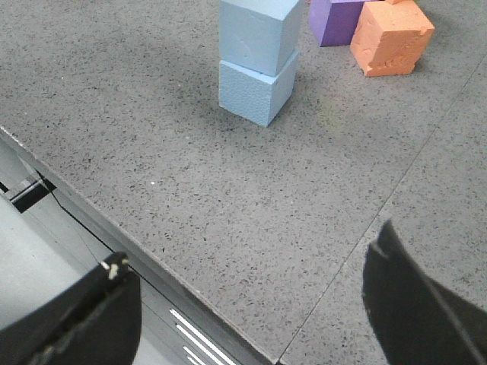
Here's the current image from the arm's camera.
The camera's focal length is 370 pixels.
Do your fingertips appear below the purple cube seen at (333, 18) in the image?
yes
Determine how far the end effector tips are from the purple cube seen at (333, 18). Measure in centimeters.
41.6
